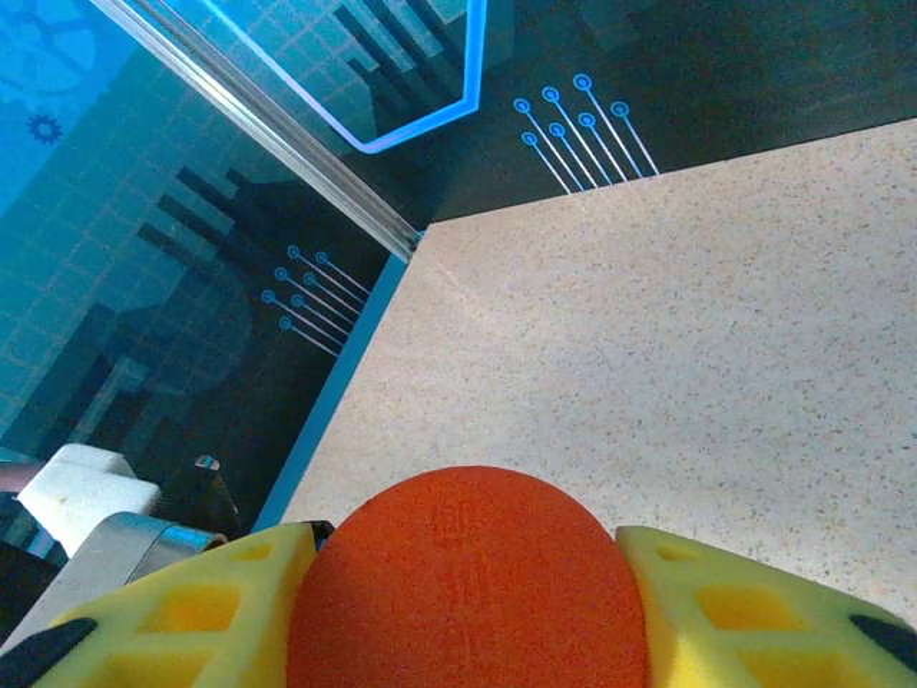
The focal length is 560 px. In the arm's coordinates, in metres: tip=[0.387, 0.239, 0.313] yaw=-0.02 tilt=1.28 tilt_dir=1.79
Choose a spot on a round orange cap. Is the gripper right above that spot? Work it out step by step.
Round orange cap: at (464, 589)
Where the gripper would land: (468, 558)
Gap right in the picture ≈ 0.014 m
Gap up in the picture ≈ -0.013 m
Picture right, in the arm's axes = (cos(yaw), sin(yaw)) = (cos(-0.02), sin(-0.02)) = (1.000, -0.020)
Picture up, in the arm's axes = (-sin(yaw), cos(yaw)) = (0.020, 1.000)
Move = gap right × picture right + gap up × picture up = 0.014 × (1.000, -0.020) + (-0.013) × (0.020, 1.000) = (0.014, -0.013) m
Goal = tip + move = (0.387, 0.239) + (0.014, -0.013) = (0.401, 0.226) m
Length of the move = √(0.014² + (-0.013)²) = 0.019 m
Lined up (within 0.02 m)? 0.019 < 0.02, so yes
